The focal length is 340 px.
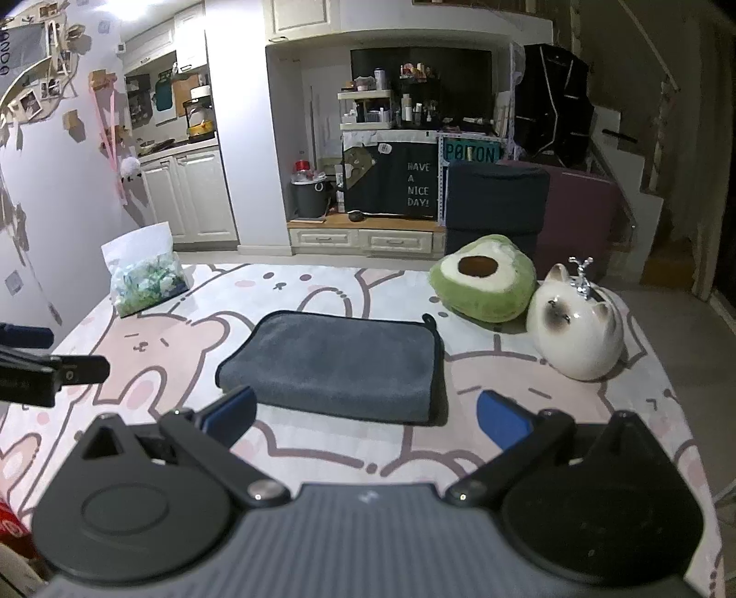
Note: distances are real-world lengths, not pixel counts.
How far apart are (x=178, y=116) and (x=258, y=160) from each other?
1.210m

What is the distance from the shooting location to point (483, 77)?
5.816 feet

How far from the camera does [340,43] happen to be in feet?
5.664

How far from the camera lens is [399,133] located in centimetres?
184.9

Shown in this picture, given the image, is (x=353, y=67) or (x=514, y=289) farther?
(x=353, y=67)

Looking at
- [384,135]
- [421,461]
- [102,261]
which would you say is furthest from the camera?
[384,135]

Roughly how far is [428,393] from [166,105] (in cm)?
327.6

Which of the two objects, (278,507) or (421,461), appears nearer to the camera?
(278,507)

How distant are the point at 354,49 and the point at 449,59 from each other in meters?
0.640

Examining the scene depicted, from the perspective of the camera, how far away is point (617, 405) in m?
0.373

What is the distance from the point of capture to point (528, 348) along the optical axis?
0.483 m

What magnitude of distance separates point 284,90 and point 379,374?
2.185 metres

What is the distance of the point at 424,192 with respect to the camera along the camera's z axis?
2035mm

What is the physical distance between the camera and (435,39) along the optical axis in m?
1.595

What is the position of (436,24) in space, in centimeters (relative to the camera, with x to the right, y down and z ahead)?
(37.9, -158.1, 134.7)

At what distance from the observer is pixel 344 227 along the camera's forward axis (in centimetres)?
220.4

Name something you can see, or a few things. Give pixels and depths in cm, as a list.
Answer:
- black sign (417, 184): 201.6 cm
- white cat figurine (577, 334): 39.4 cm
- avocado plush (483, 276): 49.8 cm

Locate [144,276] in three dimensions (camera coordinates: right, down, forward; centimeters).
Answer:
(-46.9, -7.7, 60.8)
